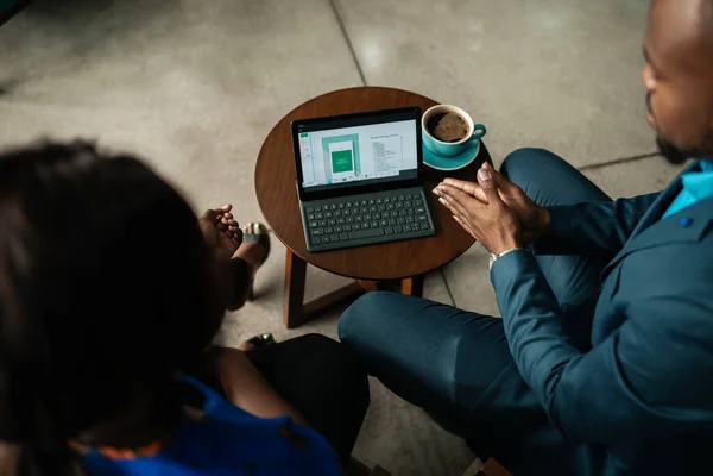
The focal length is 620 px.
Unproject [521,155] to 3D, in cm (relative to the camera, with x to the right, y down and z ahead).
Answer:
(37, -19, 141)

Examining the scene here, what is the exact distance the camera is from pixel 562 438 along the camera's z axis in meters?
1.03

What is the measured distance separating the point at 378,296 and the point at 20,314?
2.72 ft

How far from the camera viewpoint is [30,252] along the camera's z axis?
501 millimetres

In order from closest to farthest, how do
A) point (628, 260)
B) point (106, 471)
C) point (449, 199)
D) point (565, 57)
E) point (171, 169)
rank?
point (106, 471) < point (628, 260) < point (449, 199) < point (171, 169) < point (565, 57)

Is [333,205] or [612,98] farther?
[612,98]

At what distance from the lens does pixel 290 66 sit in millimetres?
2074

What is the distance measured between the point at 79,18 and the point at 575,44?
69.0 inches

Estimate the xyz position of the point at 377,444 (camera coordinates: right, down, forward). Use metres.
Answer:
(0.05, 0.49, 1.47)

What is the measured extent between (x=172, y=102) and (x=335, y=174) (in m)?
0.96

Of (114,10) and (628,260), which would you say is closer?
(628,260)

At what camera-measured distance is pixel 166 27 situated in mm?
2137

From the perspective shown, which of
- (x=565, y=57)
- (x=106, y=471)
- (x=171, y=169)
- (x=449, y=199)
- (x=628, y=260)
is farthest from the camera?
(x=565, y=57)

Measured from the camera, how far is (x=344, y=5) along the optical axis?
7.35 ft

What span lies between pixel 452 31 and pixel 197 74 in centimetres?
91

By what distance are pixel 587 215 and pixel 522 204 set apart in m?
0.14

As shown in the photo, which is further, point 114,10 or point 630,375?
point 114,10

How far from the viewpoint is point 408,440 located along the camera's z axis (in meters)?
1.48

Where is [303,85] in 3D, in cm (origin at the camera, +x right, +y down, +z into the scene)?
(-17, -50, 204)

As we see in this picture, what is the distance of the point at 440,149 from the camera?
1.30m

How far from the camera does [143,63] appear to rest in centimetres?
205

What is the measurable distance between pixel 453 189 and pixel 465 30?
4.12 ft

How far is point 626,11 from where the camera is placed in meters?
2.34
